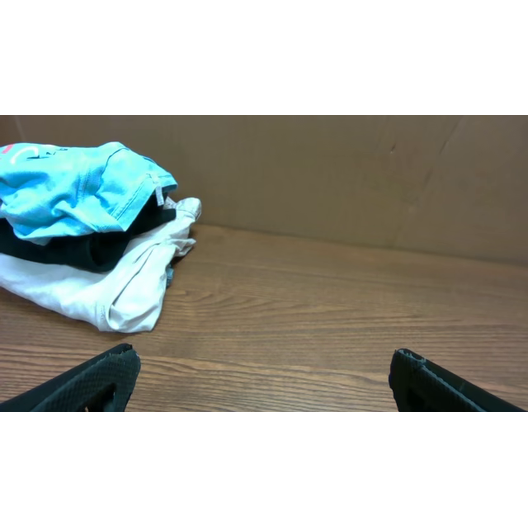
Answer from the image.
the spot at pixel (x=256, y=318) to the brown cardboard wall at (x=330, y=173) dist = 350 millimeters
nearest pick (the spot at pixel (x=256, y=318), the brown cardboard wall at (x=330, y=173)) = the spot at pixel (x=256, y=318)
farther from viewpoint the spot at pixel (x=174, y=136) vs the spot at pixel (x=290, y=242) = the spot at pixel (x=290, y=242)
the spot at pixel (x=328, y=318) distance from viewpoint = 388 millimeters
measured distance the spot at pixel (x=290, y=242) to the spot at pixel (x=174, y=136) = 314 millimeters
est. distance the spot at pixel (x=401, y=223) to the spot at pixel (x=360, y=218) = 98 millimeters
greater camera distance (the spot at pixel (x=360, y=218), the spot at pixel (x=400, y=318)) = the spot at pixel (x=360, y=218)
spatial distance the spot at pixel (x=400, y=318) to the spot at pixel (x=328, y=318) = 123 millimeters
